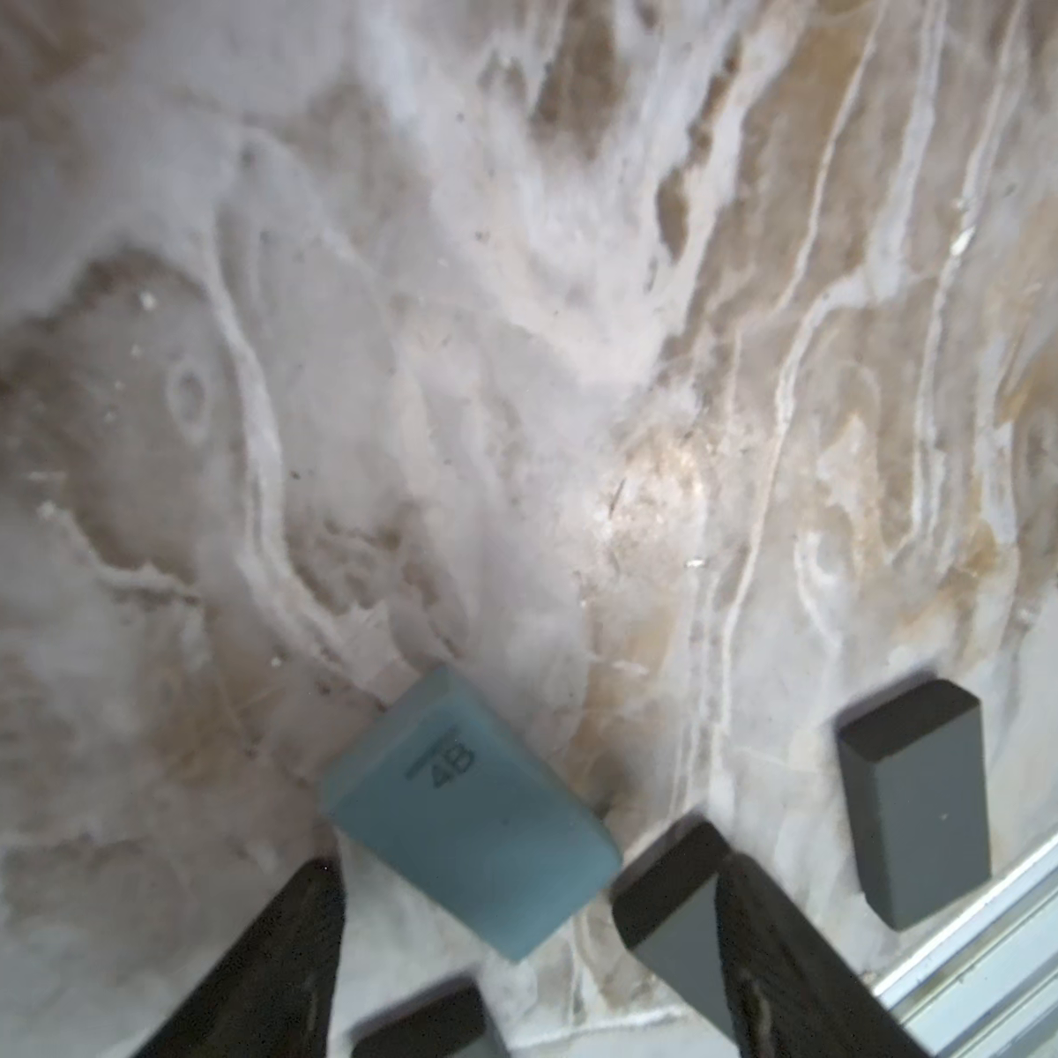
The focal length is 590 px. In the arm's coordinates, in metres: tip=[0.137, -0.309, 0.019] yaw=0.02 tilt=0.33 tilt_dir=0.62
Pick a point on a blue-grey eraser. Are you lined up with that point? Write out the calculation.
Blue-grey eraser: at (436, 791)
Spot straight below the gripper: (531, 887)
Gap right in the image ~ -0.014 m
Gap up in the image ~ 0.020 m
Image right, in the arm's axes = (cos(yaw), sin(yaw)) = (cos(0.02), sin(0.02)) = (1.000, 0.020)
Image up, in the arm's axes = (-sin(yaw), cos(yaw)) = (-0.020, 1.000)
Move = gap right * image right + gap up * image up = -0.014 * (1.000, 0.020) + 0.020 * (-0.020, 1.000) = (-0.014, 0.020) m
Target = tip + move = (0.137, -0.309) + (-0.014, 0.020) = (0.123, -0.289) m
Distance to move = sqrt((-0.014)**2 + 0.020**2) = 0.024 m
Lined up (within 0.02 m)? 0.024 >= 0.02, so no
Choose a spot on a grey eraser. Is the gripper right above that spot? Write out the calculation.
Grey eraser: at (912, 762)
Spot straight below the gripper: (531, 887)
Gap right in the image ~ 0.072 m
Gap up in the image ~ 0.010 m
Image right, in the arm's axes = (cos(yaw), sin(yaw)) = (cos(0.02), sin(0.02)) = (1.000, 0.020)
Image up, in the arm's axes = (-sin(yaw), cos(yaw)) = (-0.020, 1.000)
Move = gap right * image right + gap up * image up = 0.072 * (1.000, 0.020) + 0.010 * (-0.020, 1.000) = (0.072, 0.011) m
Target = tip + move = (0.137, -0.309) + (0.072, 0.011) = (0.209, -0.298) m
Distance to move = sqrt(0.072**2 + 0.011**2) = 0.073 m
Lined up (within 0.02 m)? 0.073 >= 0.02, so no
